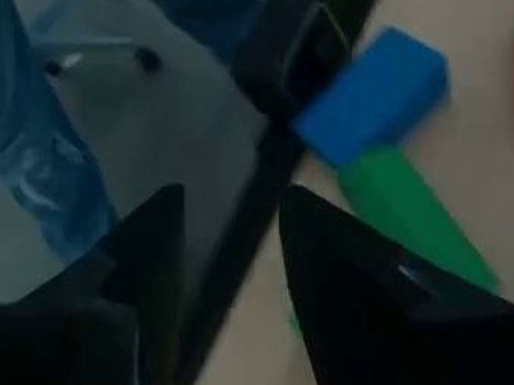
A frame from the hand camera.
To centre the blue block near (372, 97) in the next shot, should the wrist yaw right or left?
Right
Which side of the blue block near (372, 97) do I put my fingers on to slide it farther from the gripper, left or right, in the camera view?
Left
